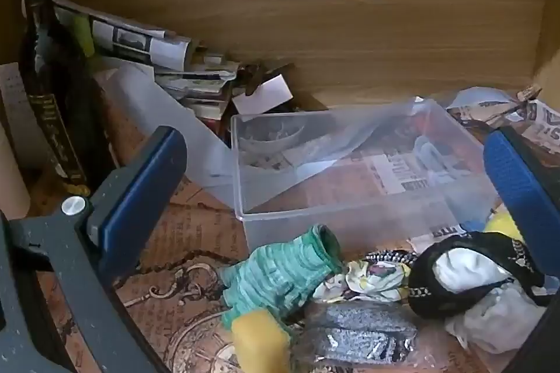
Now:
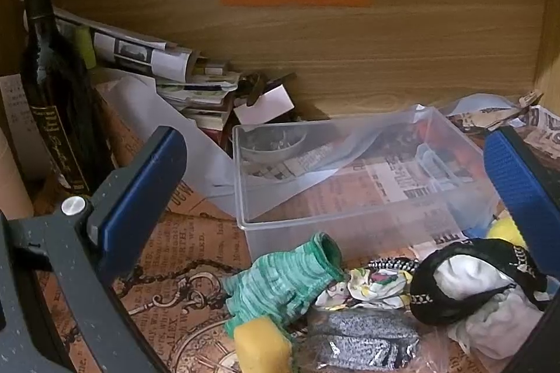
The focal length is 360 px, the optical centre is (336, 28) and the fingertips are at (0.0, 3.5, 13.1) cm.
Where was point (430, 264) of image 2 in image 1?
[428, 257]
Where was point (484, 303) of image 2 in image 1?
[482, 297]
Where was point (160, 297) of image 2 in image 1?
[157, 289]
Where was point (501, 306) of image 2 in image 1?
[499, 301]
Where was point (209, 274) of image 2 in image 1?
[207, 264]
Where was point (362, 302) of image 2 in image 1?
[360, 295]
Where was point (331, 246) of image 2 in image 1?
[329, 237]
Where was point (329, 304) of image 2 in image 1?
[326, 297]
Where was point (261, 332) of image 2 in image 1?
[258, 325]
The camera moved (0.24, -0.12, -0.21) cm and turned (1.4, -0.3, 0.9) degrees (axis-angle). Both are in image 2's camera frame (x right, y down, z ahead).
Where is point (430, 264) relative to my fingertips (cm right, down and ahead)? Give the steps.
Match in image 1: (428, 257)
Lens distortion: too large to triangulate
Estimated depth ≈ 21.4 cm
Right of the camera ≈ 6.8 cm
Down from the camera ≈ 17.1 cm
Offset = (right, down, depth) - fingertips = (6.8, 17.1, 21.4) - (0.0, 3.5, 13.1) = (6.8, 13.6, 8.3) cm
Would the fingertips close on that exact spot? no
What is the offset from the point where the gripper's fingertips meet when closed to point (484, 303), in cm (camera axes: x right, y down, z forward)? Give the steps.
Match in image 1: (482, 297)
Lens distortion: too large to triangulate
Estimated depth ≈ 19.3 cm
Right of the camera ≈ 11.1 cm
Down from the camera ≈ 20.6 cm
Offset = (right, down, depth) - fingertips = (11.1, 20.6, 19.3) - (0.0, 3.5, 13.1) = (11.1, 17.1, 6.2) cm
Would the fingertips close on that exact spot? no
